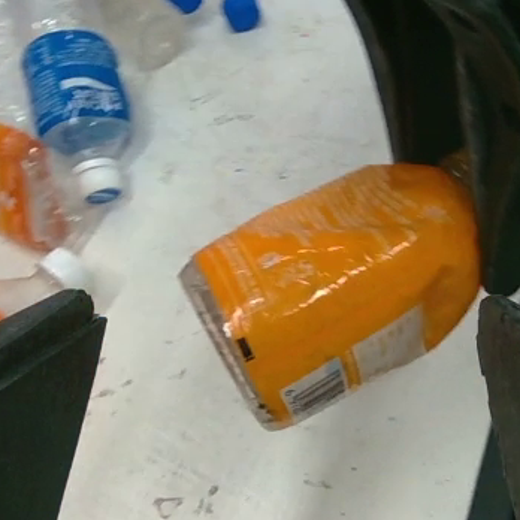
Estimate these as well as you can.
width (the crushed orange-label bottle near <333, 287>): 8.4 cm
depth of the crushed orange-label bottle near <333, 287>: 18.2 cm
